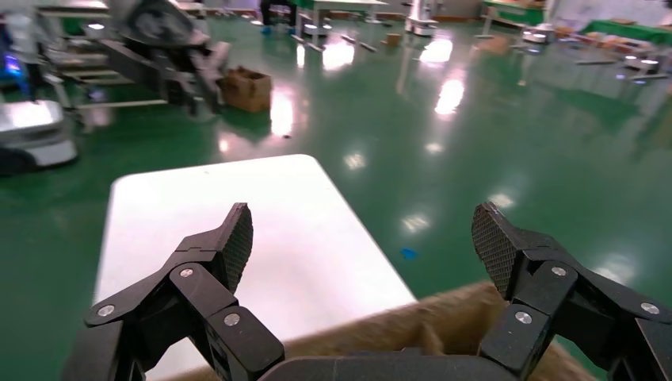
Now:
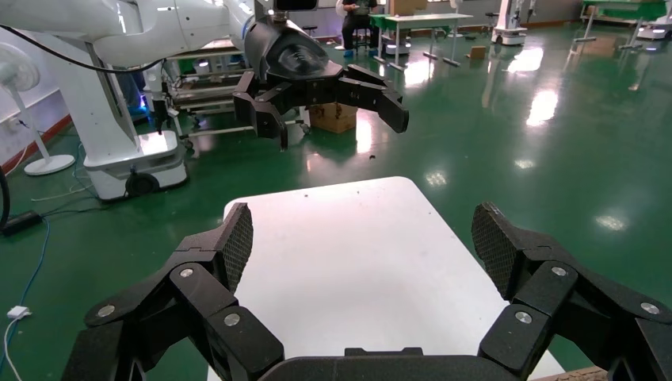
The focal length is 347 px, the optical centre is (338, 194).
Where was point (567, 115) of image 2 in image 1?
[468, 105]
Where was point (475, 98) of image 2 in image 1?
[388, 83]
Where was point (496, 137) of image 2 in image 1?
[405, 122]
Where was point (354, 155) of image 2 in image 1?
[269, 135]
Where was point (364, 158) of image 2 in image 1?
[278, 138]
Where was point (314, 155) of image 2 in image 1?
[227, 134]
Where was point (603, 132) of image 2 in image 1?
[494, 121]
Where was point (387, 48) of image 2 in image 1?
[306, 27]
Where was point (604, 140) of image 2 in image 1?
[494, 127]
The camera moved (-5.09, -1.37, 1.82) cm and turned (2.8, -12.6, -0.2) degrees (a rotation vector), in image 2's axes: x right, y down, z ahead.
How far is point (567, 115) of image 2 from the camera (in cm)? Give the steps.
Same point in image 1: (468, 105)
Lens distortion: small
Corrected for the turn = (468, 105) rotated by (-2.8, 12.6, 0.2) degrees = (563, 114)
Parallax in x = 563 - 567 = -4 px, too small to triangulate
Depth by eye ~ 266.2 cm
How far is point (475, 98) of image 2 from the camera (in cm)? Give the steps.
Same point in image 1: (388, 83)
Lens distortion: small
Corrected for the turn = (388, 83) rotated by (-2.8, 12.6, 0.2) degrees = (469, 96)
Parallax in x = 469 - 475 = -6 px, too small to triangulate
Depth by eye ~ 309.5 cm
